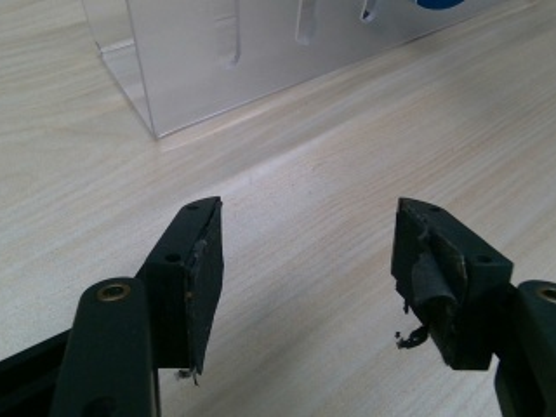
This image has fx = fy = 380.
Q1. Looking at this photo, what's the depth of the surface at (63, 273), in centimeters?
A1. 13.1cm

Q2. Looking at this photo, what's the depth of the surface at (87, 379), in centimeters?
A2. 4.9cm

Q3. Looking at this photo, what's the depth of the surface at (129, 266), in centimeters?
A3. 13.6cm

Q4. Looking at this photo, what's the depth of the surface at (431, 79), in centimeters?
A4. 21.5cm

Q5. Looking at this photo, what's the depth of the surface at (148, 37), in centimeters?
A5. 12.3cm

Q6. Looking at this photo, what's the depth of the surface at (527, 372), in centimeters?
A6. 6.4cm

